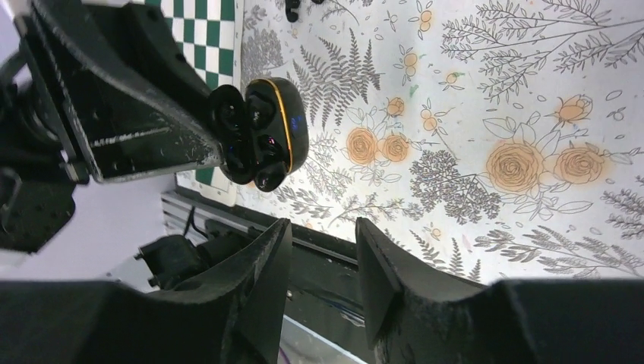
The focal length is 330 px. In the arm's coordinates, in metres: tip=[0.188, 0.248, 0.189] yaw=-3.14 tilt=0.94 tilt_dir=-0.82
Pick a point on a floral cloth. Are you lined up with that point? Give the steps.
Floral cloth: at (470, 95)
Spot straight below the gripper: (471, 169)
Offset right in the image ≈ -0.006 m
Offset up in the image ≈ 0.062 m
Image right, in the arm's axes = (cos(yaw), sin(yaw)) = (cos(-3.14), sin(-3.14)) = (-1.000, -0.002)
Image up, in the arm's axes = (-sin(yaw), cos(yaw)) = (0.002, -1.000)
Move = offset right × image right + offset up × image up = -0.006 × (-1.000, -0.002) + 0.062 × (0.002, -1.000) = (0.006, -0.062) m
Target = tip + move = (0.188, 0.248) + (0.006, -0.062) = (0.194, 0.186) m
Length of the move = √(0.006² + (-0.062)²) = 0.062 m
Lined up (within 0.02 m)? 0.062 ≥ 0.02, so no
